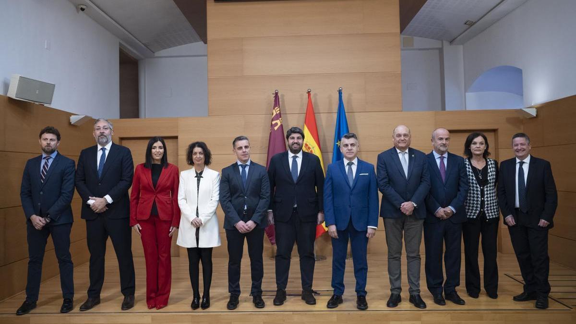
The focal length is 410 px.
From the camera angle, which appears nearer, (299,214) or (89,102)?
(299,214)

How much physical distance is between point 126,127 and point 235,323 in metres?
3.63

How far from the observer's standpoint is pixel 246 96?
18.9 feet

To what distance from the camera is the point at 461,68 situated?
332 inches

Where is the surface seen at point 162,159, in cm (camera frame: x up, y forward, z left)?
(2, 357, 108)

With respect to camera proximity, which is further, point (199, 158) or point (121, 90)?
point (121, 90)

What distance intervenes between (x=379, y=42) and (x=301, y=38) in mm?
1092

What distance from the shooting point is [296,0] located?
582 cm

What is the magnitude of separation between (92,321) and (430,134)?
4514 mm

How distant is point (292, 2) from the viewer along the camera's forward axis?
229 inches

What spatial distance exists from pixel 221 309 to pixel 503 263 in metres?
3.60

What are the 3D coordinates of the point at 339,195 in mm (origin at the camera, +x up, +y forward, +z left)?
(-282, 3463, -433)

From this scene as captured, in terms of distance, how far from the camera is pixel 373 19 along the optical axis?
5.78 m

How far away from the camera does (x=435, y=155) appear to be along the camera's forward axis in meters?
3.65

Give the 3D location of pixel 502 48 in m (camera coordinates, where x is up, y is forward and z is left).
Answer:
(1.89, 6.88, -3.57)

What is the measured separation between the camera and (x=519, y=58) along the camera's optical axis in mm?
6422

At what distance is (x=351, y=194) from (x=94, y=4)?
485cm

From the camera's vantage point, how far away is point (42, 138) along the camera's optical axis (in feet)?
11.7

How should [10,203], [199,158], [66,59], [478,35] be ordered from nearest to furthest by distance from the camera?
[199,158] → [10,203] → [66,59] → [478,35]

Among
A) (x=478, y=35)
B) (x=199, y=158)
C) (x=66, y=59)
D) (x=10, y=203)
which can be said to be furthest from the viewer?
(x=478, y=35)

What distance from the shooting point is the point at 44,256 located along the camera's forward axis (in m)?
4.67

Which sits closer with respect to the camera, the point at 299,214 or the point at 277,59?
the point at 299,214

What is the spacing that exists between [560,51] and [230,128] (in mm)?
4517
